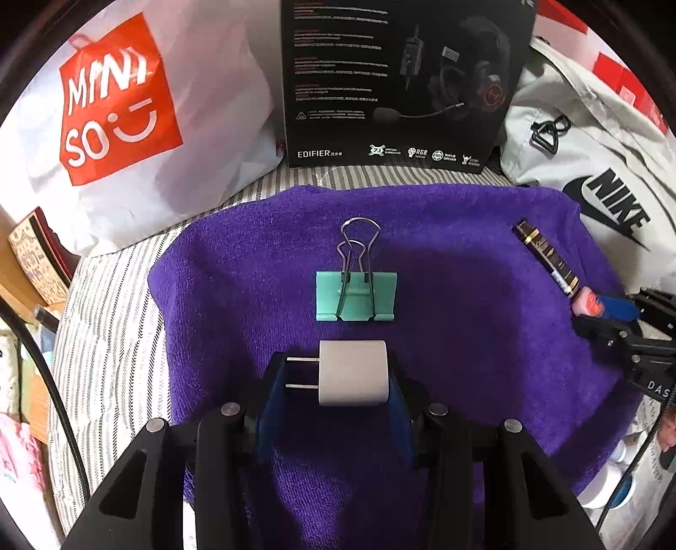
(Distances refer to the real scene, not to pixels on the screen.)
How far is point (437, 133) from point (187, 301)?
9.49 inches

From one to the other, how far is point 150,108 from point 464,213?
210 millimetres

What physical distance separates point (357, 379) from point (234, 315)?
74 millimetres

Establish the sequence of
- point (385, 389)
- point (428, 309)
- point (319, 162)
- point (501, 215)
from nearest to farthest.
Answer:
point (385, 389)
point (428, 309)
point (501, 215)
point (319, 162)

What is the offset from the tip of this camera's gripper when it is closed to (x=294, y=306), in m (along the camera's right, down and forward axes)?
(-0.022, -0.028, 0.012)

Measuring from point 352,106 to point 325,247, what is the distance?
0.125 m

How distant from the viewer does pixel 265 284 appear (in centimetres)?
14.3

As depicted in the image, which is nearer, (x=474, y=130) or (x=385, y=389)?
(x=385, y=389)

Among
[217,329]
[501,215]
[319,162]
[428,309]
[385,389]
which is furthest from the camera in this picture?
[319,162]

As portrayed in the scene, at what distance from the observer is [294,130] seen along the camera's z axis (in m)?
0.184

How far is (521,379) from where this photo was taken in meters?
0.122

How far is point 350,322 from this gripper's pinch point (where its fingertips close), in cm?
2.3

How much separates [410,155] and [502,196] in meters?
0.096

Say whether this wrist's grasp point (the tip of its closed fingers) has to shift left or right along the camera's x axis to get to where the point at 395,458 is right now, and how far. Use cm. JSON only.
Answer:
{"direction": "right", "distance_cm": 3.0}

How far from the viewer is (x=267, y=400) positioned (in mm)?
80

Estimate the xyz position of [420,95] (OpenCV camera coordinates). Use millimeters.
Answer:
(72, -164, 160)

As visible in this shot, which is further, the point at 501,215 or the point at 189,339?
the point at 501,215

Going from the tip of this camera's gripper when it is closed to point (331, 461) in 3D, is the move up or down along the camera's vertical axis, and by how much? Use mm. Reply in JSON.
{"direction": "down", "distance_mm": 44}

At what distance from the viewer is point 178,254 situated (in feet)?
0.398

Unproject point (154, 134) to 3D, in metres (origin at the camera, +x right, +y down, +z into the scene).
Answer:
(-0.095, -0.084, 0.093)

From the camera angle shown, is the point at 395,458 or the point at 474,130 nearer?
the point at 395,458

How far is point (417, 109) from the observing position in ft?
0.565

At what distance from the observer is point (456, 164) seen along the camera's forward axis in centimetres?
22.6

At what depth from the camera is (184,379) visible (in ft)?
0.302

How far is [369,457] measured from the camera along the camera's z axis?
0.105 metres

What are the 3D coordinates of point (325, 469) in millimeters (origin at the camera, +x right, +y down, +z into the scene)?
(-4, 82, 102)

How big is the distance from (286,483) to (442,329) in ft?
0.381
